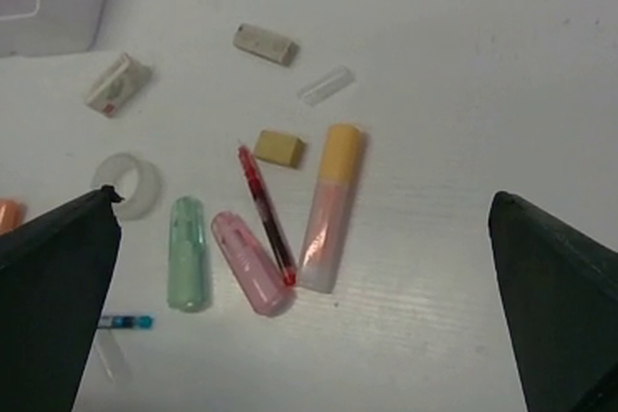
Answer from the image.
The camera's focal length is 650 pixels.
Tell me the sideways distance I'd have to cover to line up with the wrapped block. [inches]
6.8 inches to the left
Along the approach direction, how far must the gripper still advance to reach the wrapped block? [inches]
11.7 inches
